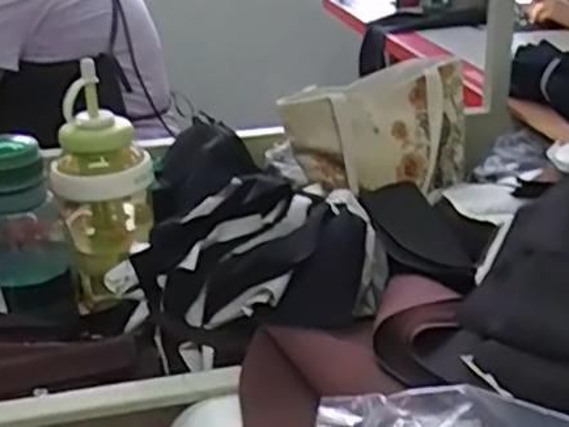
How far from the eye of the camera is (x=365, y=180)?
34.71 inches

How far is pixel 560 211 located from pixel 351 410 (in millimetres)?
275

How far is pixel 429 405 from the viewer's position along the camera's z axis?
46.0 cm

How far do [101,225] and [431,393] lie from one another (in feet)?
1.598

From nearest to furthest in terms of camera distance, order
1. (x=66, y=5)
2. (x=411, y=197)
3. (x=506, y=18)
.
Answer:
(x=411, y=197) < (x=506, y=18) < (x=66, y=5)

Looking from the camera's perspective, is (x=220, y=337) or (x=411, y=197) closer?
(x=220, y=337)

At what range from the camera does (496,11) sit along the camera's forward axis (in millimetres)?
1107

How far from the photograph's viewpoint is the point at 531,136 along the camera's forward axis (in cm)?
111.5

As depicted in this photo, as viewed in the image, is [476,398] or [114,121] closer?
[476,398]

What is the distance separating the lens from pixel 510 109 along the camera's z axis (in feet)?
3.737

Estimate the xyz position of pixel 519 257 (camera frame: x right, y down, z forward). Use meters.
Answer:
(0.191, 0.036, 0.600)

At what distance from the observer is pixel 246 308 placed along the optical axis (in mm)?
604

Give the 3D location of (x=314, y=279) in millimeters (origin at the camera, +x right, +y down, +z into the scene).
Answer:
(26, 56, 630)

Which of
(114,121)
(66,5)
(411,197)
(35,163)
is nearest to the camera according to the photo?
(35,163)

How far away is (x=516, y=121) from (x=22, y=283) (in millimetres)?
768

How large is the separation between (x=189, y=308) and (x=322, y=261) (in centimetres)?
12.0

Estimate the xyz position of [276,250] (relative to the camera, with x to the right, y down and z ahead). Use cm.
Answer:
(-0.7, 3.2, 64.4)

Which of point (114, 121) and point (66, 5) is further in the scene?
point (66, 5)

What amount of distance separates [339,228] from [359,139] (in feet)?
0.874

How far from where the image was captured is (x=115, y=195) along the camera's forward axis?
31.63 inches

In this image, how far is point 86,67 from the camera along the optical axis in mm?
796

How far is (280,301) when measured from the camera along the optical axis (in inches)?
23.63

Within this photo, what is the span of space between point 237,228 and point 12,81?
2.631 feet
